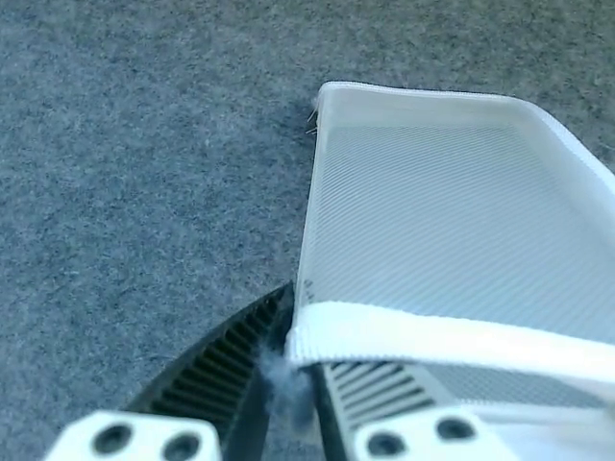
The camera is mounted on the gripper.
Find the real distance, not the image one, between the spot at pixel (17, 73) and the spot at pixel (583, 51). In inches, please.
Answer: 14.7in
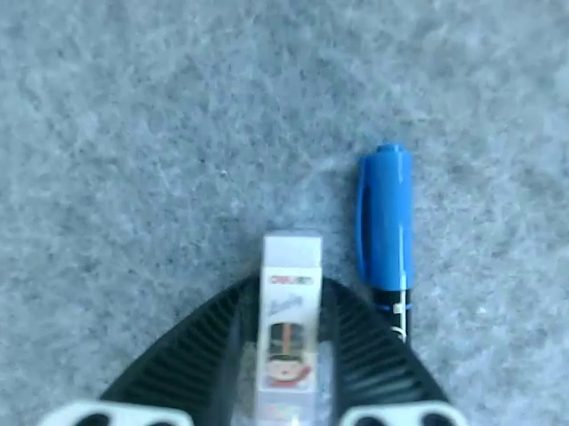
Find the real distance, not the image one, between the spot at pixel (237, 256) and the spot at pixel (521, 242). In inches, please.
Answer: 3.4in
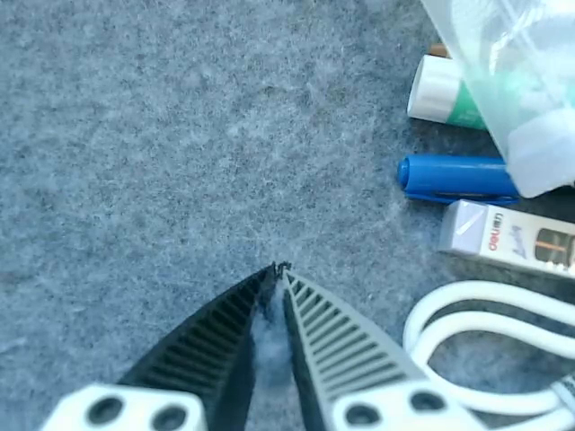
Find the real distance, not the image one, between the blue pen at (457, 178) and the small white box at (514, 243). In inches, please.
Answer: 1.0in
